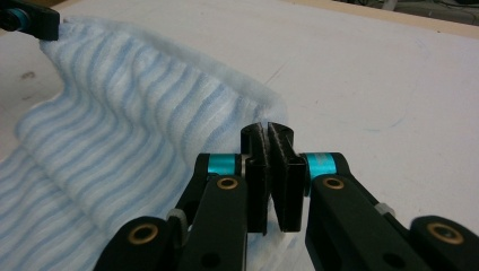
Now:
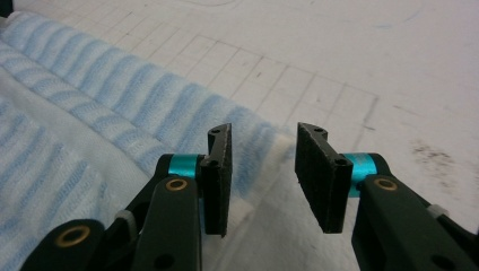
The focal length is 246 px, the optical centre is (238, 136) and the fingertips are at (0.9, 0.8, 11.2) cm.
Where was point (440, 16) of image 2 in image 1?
[418, 125]
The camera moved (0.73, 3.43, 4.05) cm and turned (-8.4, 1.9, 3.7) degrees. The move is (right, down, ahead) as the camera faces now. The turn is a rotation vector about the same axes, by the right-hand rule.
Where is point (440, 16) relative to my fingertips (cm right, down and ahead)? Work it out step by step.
In image 1: (418, 125)
Lens distortion: small
With the camera's turn undone = (418, 125) rotated by (8.4, -1.9, -3.7) degrees = (407, 78)
Disparity in y = 78 - 16 = 62 px
Pixels from centre = 78 - 136 = -58 px
Depth = (focal length * move down - pixels from centre * move ahead) / disparity = (246 * 3.43 - (-58) * 4.05) / 62 = (843.78 - (-234.9)) / 62 = 1078.68 / 62 = 17.4 cm
Right of the camera ~ 14.4 cm
Down from the camera ~ -8.6 cm
Offset = (right, down, depth) - fingertips = (14.4, -8.6, 17.4) - (0.9, 0.8, 11.2) = (13.5, -9.4, 6.2) cm
Is that point where the fingertips would close? no
